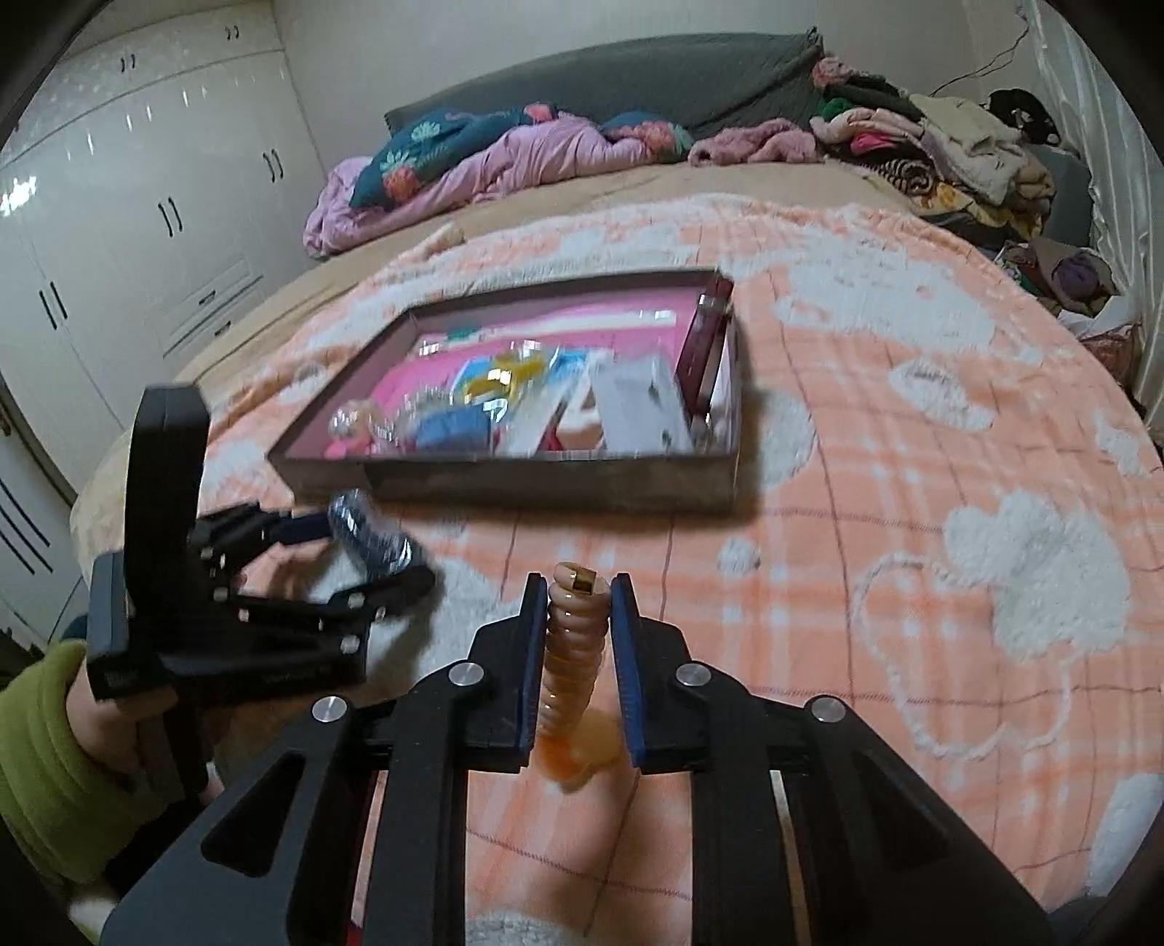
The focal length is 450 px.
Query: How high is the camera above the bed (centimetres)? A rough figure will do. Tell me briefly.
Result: It's 16 cm up.
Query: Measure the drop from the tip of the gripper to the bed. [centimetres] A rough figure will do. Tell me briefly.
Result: The drop is 5 cm.
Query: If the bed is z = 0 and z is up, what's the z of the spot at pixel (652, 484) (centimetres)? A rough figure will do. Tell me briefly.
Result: Its height is 2 cm.
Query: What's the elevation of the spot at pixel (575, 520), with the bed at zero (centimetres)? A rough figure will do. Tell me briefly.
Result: Its height is 0 cm.
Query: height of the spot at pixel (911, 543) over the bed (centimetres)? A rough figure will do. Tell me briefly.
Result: It's 0 cm up.
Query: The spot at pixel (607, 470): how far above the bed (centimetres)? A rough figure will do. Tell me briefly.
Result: It's 3 cm up.
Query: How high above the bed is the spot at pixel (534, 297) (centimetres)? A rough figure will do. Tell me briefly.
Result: It's 2 cm up.
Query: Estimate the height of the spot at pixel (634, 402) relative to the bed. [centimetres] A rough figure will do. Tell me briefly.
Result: Its height is 4 cm.
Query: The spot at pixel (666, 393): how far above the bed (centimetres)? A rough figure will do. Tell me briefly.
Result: Its height is 4 cm.
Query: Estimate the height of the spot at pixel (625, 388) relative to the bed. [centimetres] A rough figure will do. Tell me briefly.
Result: Its height is 4 cm.
